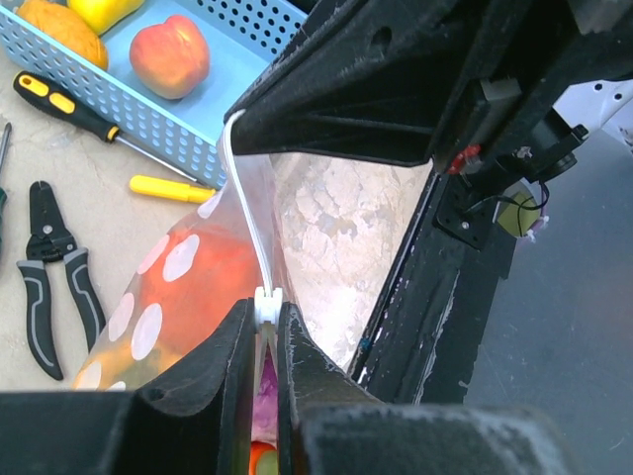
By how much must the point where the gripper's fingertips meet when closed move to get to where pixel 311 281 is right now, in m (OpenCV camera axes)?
(0.010, 0.020, 0.292)

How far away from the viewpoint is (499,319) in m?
0.497

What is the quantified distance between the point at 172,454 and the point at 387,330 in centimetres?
42.0

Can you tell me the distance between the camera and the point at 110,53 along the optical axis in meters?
0.448

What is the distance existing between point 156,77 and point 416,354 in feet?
1.245

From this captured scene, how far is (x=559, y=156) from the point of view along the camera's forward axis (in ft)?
1.426

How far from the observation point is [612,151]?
704 mm

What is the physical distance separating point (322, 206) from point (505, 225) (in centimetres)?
24.5

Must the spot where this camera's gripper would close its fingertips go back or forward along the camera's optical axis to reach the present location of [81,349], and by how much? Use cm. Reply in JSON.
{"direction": "forward", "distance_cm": 19.1}

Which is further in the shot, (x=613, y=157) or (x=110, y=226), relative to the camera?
(x=613, y=157)

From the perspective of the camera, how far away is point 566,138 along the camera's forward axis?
423mm

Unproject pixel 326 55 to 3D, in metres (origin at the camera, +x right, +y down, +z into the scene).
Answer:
(0.003, -0.057, 0.133)

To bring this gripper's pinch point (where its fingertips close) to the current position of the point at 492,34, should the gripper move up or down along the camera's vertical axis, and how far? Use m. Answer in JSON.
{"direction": "up", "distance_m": 0.076}

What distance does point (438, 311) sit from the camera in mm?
473

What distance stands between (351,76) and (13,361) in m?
0.346

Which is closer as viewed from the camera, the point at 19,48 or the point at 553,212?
the point at 19,48

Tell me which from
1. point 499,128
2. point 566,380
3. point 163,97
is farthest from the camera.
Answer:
point 566,380

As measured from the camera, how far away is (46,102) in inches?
15.08

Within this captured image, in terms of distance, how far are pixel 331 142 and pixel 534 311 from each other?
44.8 centimetres

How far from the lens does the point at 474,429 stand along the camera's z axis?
32 millimetres

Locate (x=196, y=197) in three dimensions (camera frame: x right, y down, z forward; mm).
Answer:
(-118, -39, 412)

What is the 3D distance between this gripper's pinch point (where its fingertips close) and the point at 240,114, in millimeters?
75

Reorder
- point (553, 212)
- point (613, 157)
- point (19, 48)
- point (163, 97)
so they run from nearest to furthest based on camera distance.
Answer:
point (19, 48) → point (163, 97) → point (553, 212) → point (613, 157)

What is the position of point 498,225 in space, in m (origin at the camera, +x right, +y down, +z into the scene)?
(0.230, -0.016, 0.553)

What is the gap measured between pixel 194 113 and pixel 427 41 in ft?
1.286

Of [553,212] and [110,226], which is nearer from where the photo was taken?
[110,226]

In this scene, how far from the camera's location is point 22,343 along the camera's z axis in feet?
1.067
